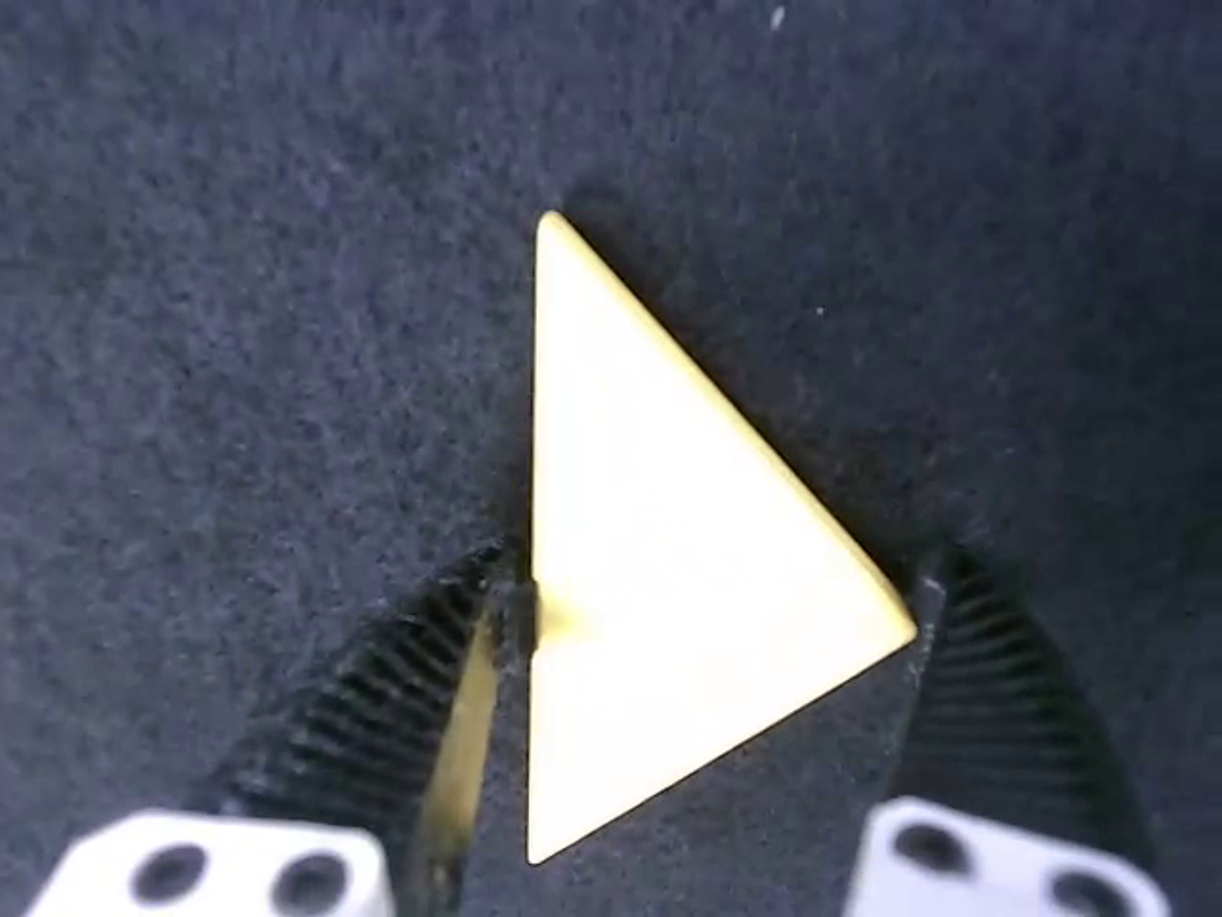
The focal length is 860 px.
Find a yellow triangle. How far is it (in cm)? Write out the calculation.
Position in the image: (711, 600)
Endpoints: (534, 538), (855, 543)
Size in the image = √((855 - 534)² + (543 - 538)²) = 321 px
Physical size ≈ 4.1 cm
Distance from the camera = focal length × physical size / size in the image = 860 × 4.1 / 321 = 11.0 cm
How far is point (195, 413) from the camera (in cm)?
10.9
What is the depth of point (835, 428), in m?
0.107
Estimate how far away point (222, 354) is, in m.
0.106
